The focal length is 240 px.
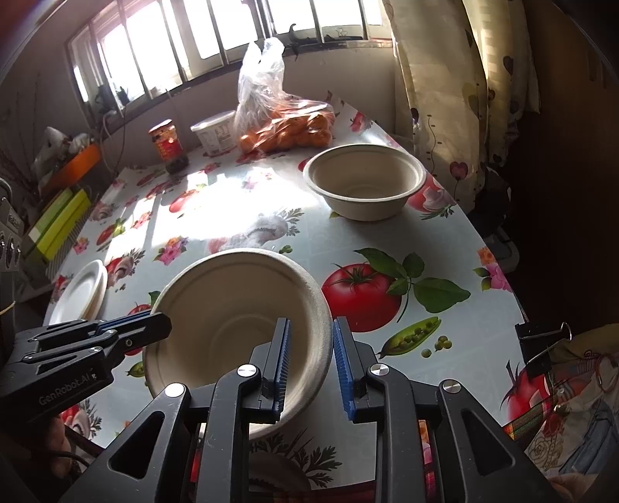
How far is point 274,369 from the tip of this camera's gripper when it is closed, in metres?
0.05

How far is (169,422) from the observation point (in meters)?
0.05

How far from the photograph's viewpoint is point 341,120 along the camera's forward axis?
0.47 metres

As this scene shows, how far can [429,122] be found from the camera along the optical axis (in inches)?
15.15

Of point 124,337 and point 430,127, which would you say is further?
point 430,127

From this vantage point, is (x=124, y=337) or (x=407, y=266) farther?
(x=407, y=266)

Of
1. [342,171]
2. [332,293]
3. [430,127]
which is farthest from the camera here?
[430,127]

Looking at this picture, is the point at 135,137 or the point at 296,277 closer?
the point at 296,277

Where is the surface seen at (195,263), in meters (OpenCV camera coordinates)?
(-0.087, 0.000, 0.168)

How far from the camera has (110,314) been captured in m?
0.23

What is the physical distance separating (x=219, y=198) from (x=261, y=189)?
0.07 meters

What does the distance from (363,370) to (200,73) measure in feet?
2.75

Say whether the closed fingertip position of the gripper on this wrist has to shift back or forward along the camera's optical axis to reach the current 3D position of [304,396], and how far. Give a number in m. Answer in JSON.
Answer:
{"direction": "back", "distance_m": 0.024}

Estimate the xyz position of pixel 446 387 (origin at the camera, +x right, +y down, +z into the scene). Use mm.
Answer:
(47, 42, 63)

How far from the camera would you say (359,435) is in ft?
0.41

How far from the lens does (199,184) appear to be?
41.1cm

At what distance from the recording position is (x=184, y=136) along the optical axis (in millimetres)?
613

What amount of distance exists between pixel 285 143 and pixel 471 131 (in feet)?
1.24

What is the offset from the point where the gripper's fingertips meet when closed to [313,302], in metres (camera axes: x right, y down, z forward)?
(0.002, -0.014, 0.007)

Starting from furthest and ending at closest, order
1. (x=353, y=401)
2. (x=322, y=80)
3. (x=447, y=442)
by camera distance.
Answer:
(x=322, y=80) → (x=353, y=401) → (x=447, y=442)

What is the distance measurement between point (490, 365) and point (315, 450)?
142 mm

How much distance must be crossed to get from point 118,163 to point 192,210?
2.107 ft

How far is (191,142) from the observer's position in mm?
634

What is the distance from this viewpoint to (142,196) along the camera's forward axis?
47.1 cm

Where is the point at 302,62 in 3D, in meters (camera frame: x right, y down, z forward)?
(-0.019, -0.565, 0.495)

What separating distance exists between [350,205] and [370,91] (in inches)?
23.58

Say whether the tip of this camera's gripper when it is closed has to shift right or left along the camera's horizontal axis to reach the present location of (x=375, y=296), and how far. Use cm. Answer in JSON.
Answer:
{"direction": "right", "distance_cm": 5.5}
